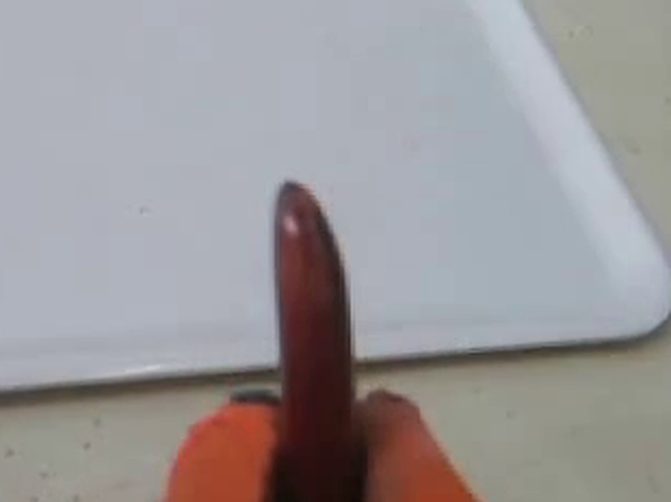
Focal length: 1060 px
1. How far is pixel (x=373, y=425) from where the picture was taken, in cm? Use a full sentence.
The camera sees pixel (x=373, y=425) at a depth of 10.8 cm.
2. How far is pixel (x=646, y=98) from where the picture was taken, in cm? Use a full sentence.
The camera sees pixel (x=646, y=98) at a depth of 42.9 cm.
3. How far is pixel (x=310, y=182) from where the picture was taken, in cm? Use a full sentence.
The camera sees pixel (x=310, y=182) at a depth of 33.0 cm.
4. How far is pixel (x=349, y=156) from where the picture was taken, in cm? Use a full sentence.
The camera sees pixel (x=349, y=156) at a depth of 34.3 cm.
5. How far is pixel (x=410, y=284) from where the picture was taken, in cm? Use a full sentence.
The camera sees pixel (x=410, y=284) at a depth of 32.0 cm.
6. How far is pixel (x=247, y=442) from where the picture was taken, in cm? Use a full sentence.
The camera sees pixel (x=247, y=442) at a depth of 10.2 cm.
